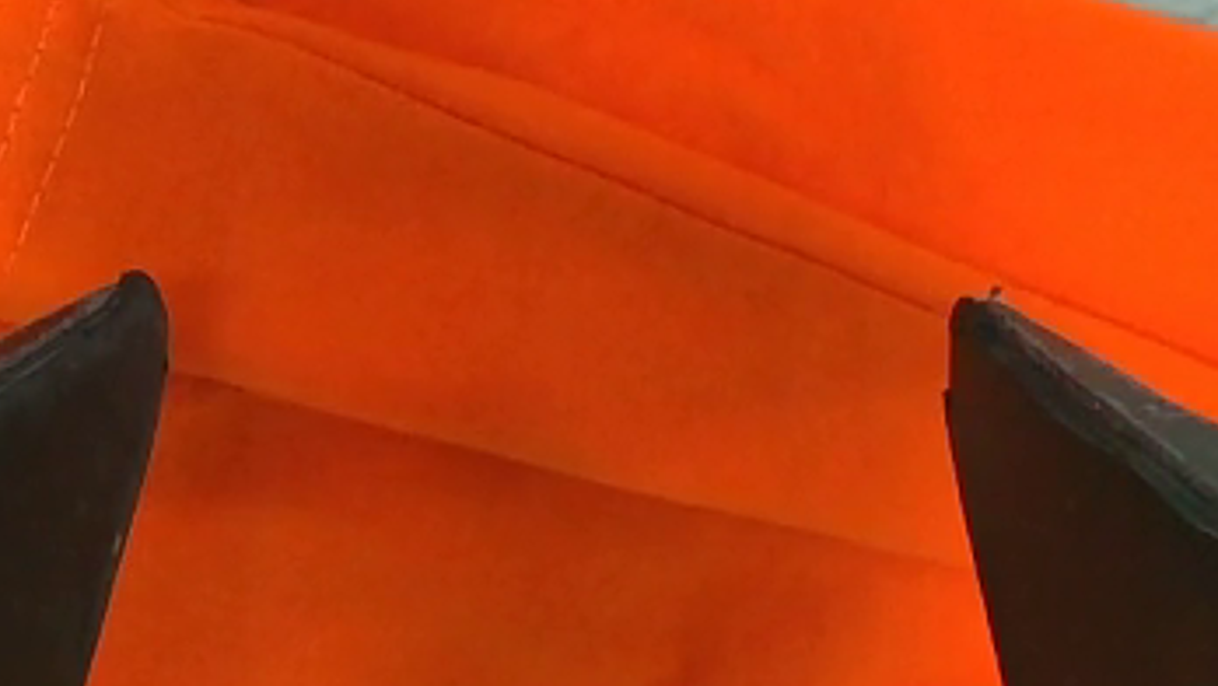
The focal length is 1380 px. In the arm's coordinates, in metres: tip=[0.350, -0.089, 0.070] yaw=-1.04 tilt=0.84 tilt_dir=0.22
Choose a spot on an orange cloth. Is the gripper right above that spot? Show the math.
Orange cloth: pixel (558, 183)
Going straight down, the gripper lands at: (459, 254)
Gap right in the picture ≈ 0.014 m
Gap up in the picture ≈ 0.009 m
Picture right, in the arm's axes = (cos(yaw), sin(yaw)) = (cos(-1.04), sin(-1.04)) = (0.506, -0.862)
Picture up, in the arm's axes = (-sin(yaw), cos(yaw)) = (0.862, 0.506)
Move = gap right × picture right + gap up × picture up = 0.014 × (0.506, -0.862) + 0.009 × (0.862, 0.506) = (0.015, -0.008) m
Goal = tip + move = (0.350, -0.089) + (0.015, -0.008) = (0.365, -0.097) m
Distance to move = √(0.015² + (-0.008)²) = 0.017 m
Lined up (within 0.02 m)? 0.017 < 0.02, so yes
